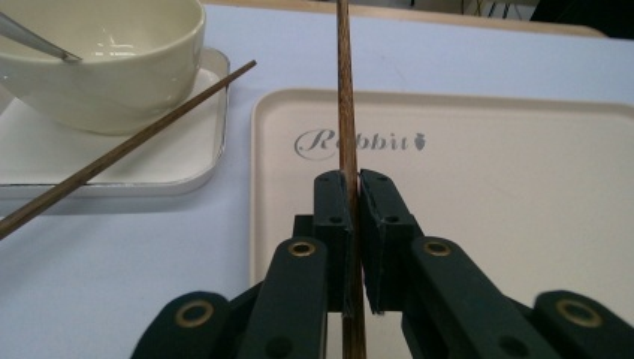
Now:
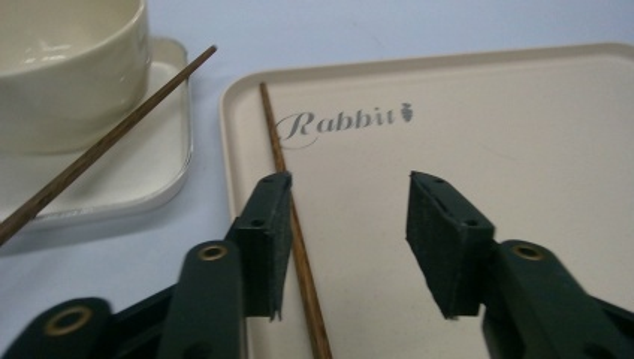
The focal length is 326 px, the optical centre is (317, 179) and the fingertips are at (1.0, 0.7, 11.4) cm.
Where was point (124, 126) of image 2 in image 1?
[170, 118]
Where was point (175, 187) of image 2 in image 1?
[204, 177]
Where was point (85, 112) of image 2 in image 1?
[140, 102]
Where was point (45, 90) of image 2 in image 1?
[114, 78]
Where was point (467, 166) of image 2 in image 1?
[469, 197]
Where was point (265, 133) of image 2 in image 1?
[289, 143]
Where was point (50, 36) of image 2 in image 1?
[118, 35]
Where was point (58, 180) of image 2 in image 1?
[109, 155]
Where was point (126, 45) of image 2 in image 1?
[183, 52]
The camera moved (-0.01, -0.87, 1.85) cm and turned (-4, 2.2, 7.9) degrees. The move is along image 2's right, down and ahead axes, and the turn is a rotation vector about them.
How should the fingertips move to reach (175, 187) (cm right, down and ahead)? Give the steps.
In image 1: (204, 177)
Lens distortion: small
Corrected for the turn = (204, 177) rotated by (4, -2.2, -7.9) degrees = (189, 171)
Shift in y = 171 - 187 = -16 px
Pixels from centre = 171 - 179 = -8 px
Depth = (focal length × move down - pixels from centre × move ahead) / shift = (326 × (-0.87) - (-8) × 1.85) / (-16) = (-283.62 - (-14.8)) / (-16) = -268.82 / (-16) = 16.8 cm
Right of the camera = (x - centre x) × depth / focal length = (175 - 317) × 16.8 / 326 = -7.3 cm
Down from the camera = (y - centre y) × depth / focal length = (187 - 179) × 16.8 / 326 = 0.4 cm
Offset = (right, down, depth) - fingertips = (-7.3, 0.4, 16.8) - (1.0, 0.7, 11.4) = (-8.3, -0.3, 5.4) cm
Would the fingertips close on that exact spot? no
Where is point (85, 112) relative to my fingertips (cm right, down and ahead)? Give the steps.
In image 1: (140, 102)
Lens distortion: small
Corrected for the turn = (140, 102) rotated by (4, -2.2, -7.9) degrees = (109, 103)
Shift in x = 109 - 85 = 24 px
Pixels from centre = 109 - 317 = -208 px
Depth = (focal length × move right - pixels from centre × move ahead) / shift = (326 × (-0.01) - (-208) × 1.85) / 24 = (-3.26 - (-384.8)) / 24 = 381.54 / 24 = 15.9 cm
Right of the camera ≈ -11.5 cm
Down from the camera ≈ -3.3 cm
Offset = (right, down, depth) - fingertips = (-11.5, -3.3, 15.9) - (1.0, 0.7, 11.4) = (-12.5, -4.0, 4.5) cm
Would the fingertips close on that exact spot? no
